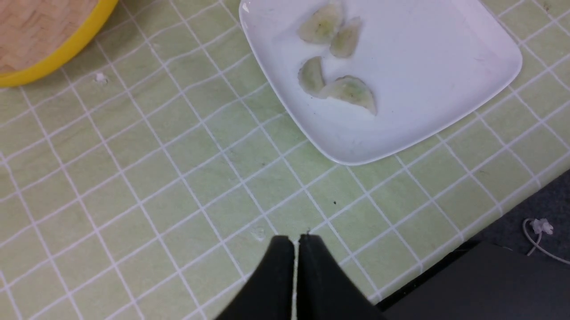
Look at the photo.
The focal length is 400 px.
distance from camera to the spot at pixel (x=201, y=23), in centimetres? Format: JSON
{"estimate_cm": 45.7}

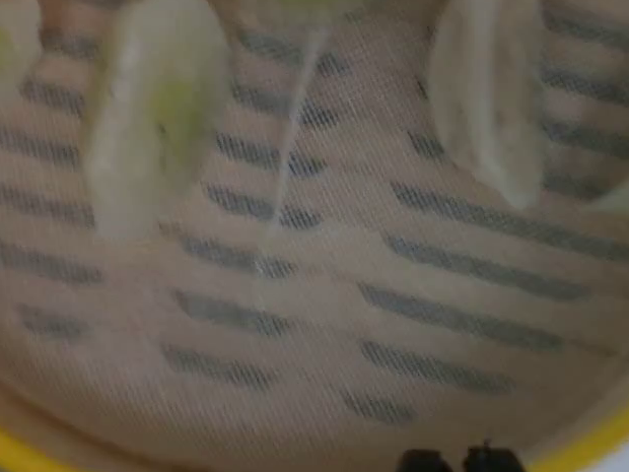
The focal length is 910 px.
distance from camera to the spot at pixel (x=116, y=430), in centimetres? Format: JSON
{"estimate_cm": 22.3}

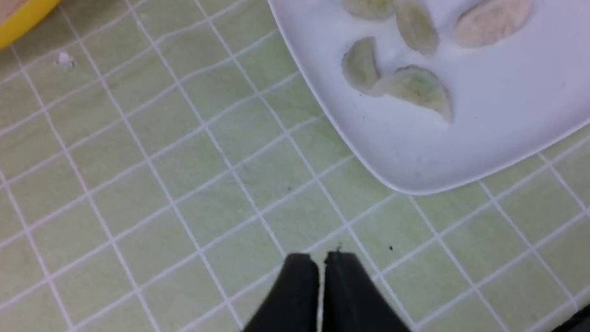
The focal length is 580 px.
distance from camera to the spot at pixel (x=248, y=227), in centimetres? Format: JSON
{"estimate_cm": 40.5}

